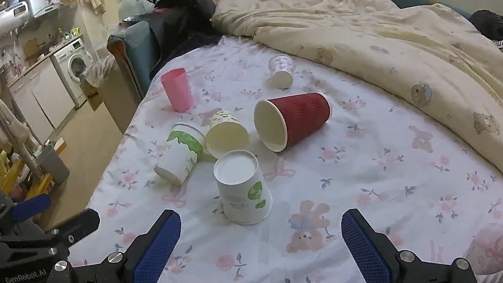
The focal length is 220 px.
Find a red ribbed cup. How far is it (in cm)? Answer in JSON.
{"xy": [294, 117], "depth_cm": 33.2}
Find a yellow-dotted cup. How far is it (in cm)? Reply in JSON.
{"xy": [227, 134], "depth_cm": 34.3}
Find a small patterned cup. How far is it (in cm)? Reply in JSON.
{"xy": [281, 72], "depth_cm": 49.2}
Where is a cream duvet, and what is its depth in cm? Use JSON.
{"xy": [412, 39], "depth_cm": 50.8}
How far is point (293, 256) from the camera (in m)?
0.233
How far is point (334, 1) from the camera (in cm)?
99.8
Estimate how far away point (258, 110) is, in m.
0.363
